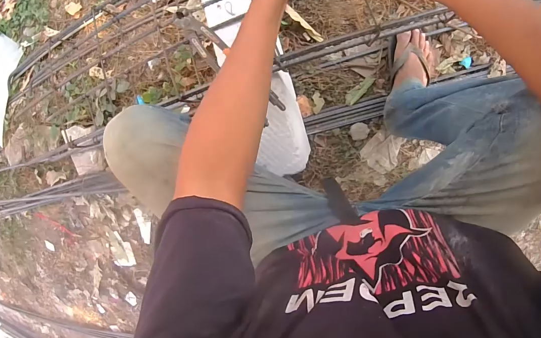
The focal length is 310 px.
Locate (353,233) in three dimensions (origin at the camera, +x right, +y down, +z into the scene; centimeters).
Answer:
(10.3, 8.3, 37.8)

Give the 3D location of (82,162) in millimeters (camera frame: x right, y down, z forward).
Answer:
(-603, -4, 865)

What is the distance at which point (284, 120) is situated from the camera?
1.734ft

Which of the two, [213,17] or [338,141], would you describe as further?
[338,141]

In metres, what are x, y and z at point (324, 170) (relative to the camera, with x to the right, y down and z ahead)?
(0.129, 0.005, 0.745)

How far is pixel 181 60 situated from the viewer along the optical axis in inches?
28.62

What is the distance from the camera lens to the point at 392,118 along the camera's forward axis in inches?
24.21

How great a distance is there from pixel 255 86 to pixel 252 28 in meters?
0.068

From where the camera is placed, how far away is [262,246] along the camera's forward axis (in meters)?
0.445

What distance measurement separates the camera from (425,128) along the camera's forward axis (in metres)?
0.489

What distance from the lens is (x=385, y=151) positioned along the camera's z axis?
71.3 cm

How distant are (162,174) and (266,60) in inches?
7.36

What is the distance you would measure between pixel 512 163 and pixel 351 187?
1.617ft

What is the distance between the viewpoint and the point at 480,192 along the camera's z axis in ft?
0.989

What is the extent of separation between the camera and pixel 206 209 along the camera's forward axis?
11.76 inches

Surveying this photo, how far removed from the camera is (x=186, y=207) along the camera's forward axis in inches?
11.70

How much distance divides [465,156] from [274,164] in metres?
0.321

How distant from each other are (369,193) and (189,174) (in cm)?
54.0

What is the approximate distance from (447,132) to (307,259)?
0.287 meters
